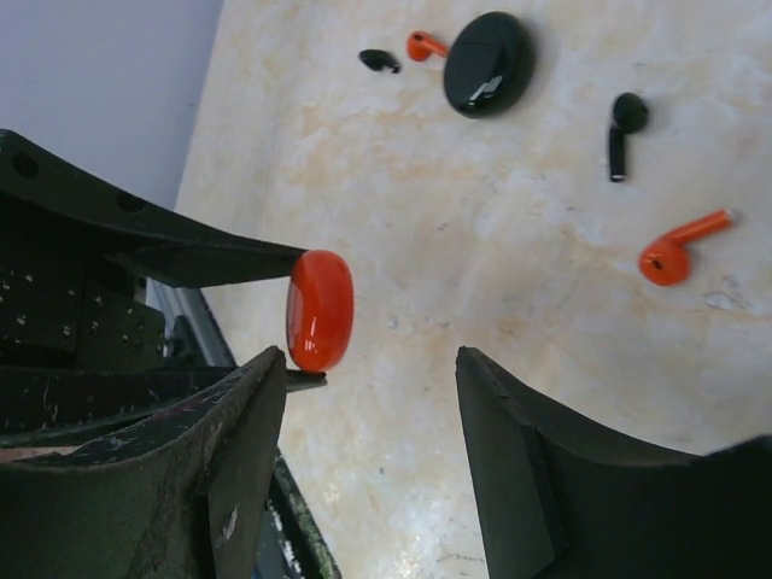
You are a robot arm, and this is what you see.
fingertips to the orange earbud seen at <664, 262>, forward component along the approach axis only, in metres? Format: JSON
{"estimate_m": 0.032}

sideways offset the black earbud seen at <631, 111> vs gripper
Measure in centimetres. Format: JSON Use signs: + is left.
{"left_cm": -9.5}

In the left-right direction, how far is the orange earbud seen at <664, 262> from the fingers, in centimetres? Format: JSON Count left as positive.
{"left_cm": -10.0}

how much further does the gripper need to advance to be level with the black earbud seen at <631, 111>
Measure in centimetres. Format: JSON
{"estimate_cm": 8.3}

